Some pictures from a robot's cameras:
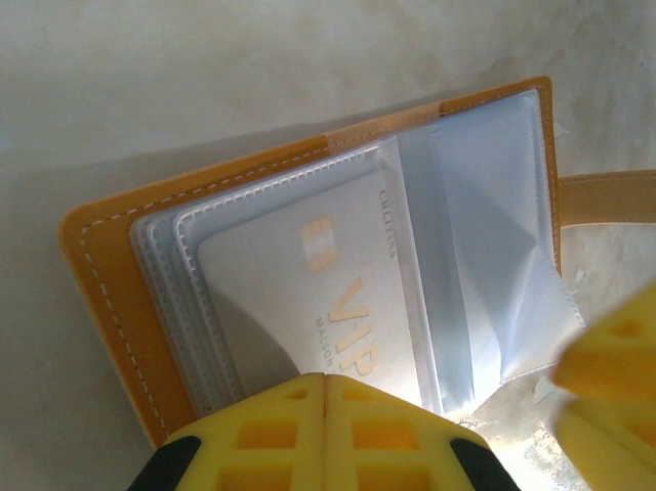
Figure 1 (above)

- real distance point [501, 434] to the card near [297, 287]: 13.1cm
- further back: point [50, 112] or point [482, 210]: point [482, 210]
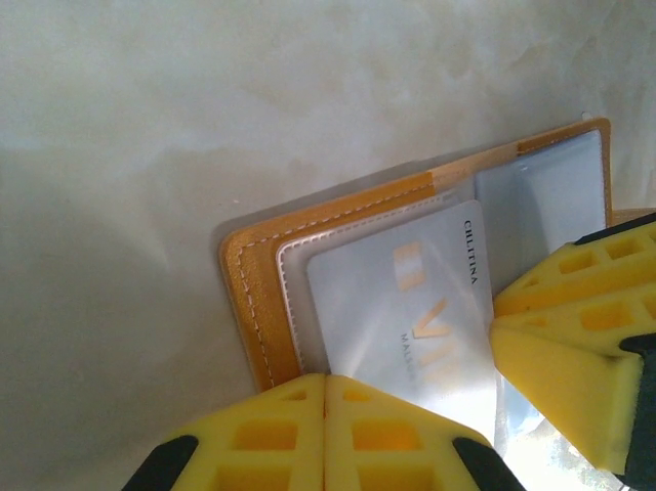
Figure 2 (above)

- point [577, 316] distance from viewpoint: 9.8cm
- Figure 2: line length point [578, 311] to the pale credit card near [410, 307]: 4.2cm
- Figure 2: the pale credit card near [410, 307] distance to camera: 9.9cm
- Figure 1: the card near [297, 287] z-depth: 8.8cm
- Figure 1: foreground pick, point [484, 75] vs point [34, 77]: point [34, 77]
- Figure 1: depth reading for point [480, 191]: 12.3cm
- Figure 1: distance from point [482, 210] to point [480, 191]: 0.6cm
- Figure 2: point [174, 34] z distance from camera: 7.0cm
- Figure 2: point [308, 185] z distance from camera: 8.9cm
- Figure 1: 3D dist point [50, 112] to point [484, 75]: 12.4cm
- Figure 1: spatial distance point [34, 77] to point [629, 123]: 24.6cm
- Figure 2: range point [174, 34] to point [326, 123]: 3.5cm
